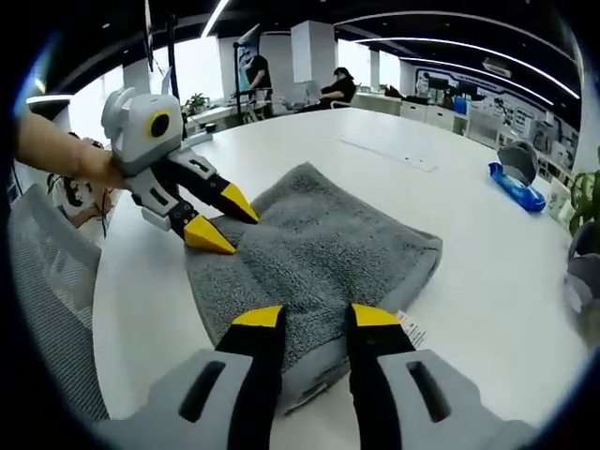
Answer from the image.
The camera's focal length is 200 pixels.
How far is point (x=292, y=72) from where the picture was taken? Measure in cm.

375.6 cm.

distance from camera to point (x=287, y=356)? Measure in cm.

8.8 cm.

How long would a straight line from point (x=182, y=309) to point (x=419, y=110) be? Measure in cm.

284.2 cm.

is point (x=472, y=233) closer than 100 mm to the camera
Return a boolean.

False

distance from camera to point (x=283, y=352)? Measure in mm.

87 mm.

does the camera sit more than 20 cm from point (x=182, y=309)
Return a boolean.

False

